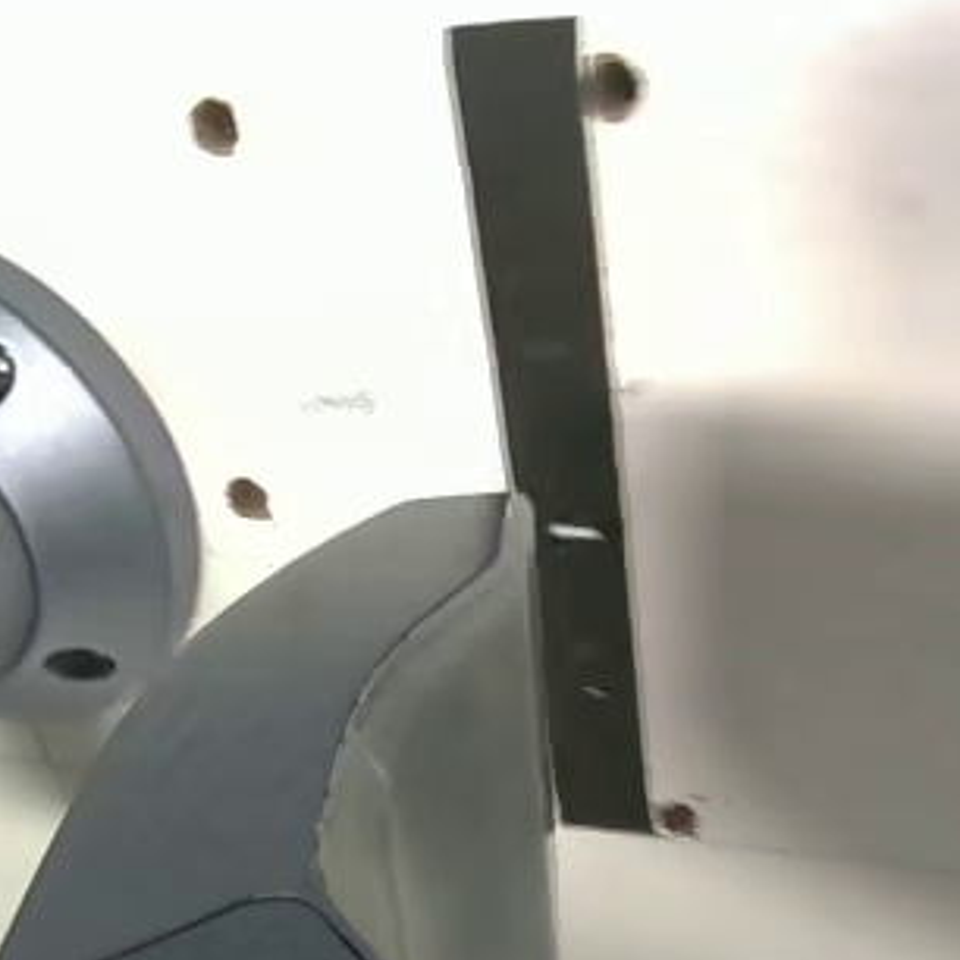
Width-wise, the narrow black strip @ <512, 70> comes in at 1.8cm.
